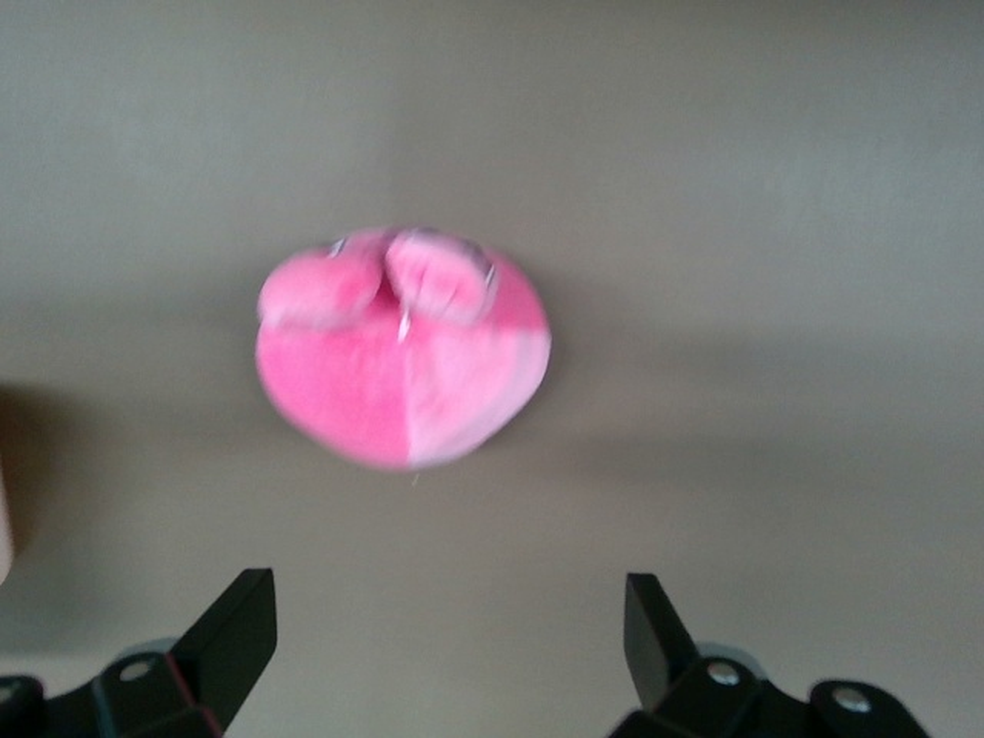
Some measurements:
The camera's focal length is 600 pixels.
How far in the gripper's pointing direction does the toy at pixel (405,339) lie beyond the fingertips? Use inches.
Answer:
6.3 in
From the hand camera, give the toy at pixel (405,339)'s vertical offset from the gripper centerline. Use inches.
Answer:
Up by 2.3 in
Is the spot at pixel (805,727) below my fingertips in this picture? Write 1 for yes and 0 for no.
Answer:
1
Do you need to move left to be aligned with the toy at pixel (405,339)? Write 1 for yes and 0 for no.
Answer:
1
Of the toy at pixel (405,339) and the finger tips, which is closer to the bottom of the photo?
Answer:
The finger tips
